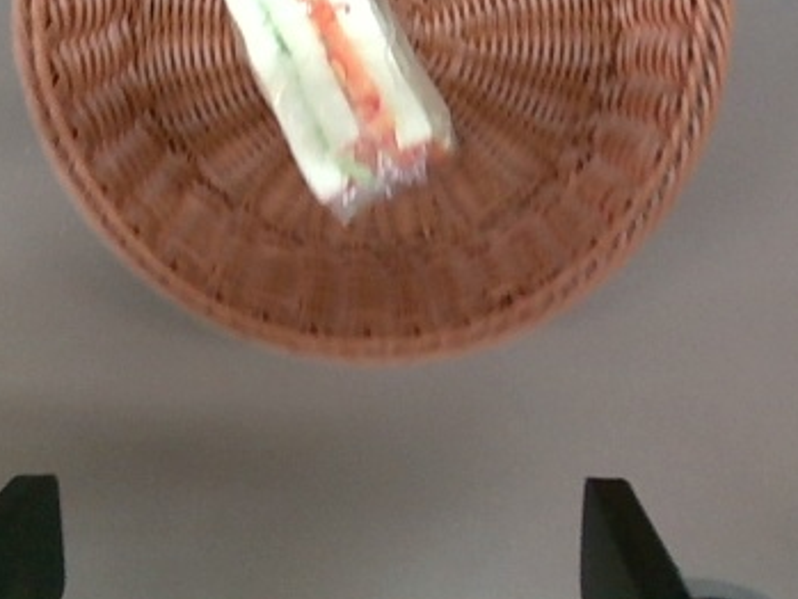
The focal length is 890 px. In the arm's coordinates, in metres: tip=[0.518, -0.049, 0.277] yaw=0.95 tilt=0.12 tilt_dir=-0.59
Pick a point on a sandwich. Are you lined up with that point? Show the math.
Sandwich: at (318, 37)
Where the gripper would land: (364, 150)
Error right in the image ≈ -0.013 m
Error up in the image ≈ 0.065 m
Image right, in the arm's axes = (cos(yaw), sin(yaw)) = (cos(0.95), sin(0.95)) = (0.582, 0.813)
Image up, in the arm's axes = (-sin(yaw), cos(yaw)) = (-0.813, 0.582)
Move = error right * image right + error up * image up = -0.013 * (0.582, 0.813) + 0.065 * (-0.813, 0.582) = (-0.060, 0.027) m
Target = tip + move = (0.518, -0.049) + (-0.060, 0.027) = (0.458, -0.022) m
Distance to move = sqrt((-0.060)^2 + 0.027^2) = 0.066 m
Lined up (within 0.02 m)? 0.066 >= 0.02, so no
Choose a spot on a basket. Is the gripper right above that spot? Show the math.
Basket: at (618, 170)
Where the gripper would land: (364, 150)
Error right in the image ≈ 0.115 m
Error up in the image ≈ -0.003 m
Image right, in the arm's axes = (cos(yaw), sin(yaw)) = (cos(0.95), sin(0.95)) = (0.582, 0.813)
Image up, in the arm's axes = (-sin(yaw), cos(yaw)) = (-0.813, 0.582)
Move = error right * image right + error up * image up = 0.115 * (0.582, 0.813) + (-0.003) * (-0.813, 0.582) = (0.069, 0.092) m
Target = tip + move = (0.518, -0.049) + (0.069, 0.092) = (0.587, 0.043) m
Distance to move = sqrt(0.069^2 + 0.092^2) = 0.115 m
Lined up (within 0.02 m)? 0.115 >= 0.02, so no
